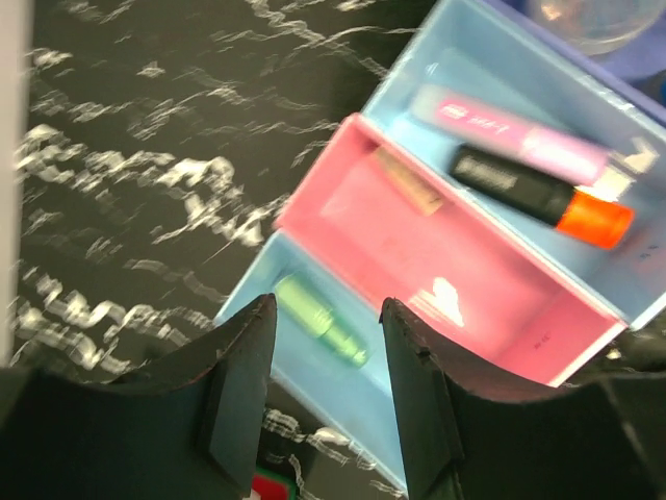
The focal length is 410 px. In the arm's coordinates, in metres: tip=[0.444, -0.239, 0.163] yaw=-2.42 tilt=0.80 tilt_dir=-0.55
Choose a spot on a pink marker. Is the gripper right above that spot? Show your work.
Pink marker: at (574, 160)
Where the gripper would land: (389, 260)
Gap right in the picture ~ 0.108 m
Gap up in the picture ~ 0.065 m
Picture right, in the arm's axes = (cos(yaw), sin(yaw)) = (cos(-2.42), sin(-2.42)) = (-0.751, -0.661)
Picture up, in the arm's axes = (-sin(yaw), cos(yaw)) = (0.661, -0.751)
Move = gap right * picture right + gap up * picture up = 0.108 * (-0.751, -0.661) + 0.065 * (0.661, -0.751) = (-0.038, -0.120) m
Target = tip + move = (0.444, -0.239) + (-0.038, -0.120) = (0.406, -0.359) m
Length of the move = sqrt((-0.038)**2 + (-0.120)**2) = 0.126 m
Lined up (within 0.02 m)? 0.126 >= 0.02, so no
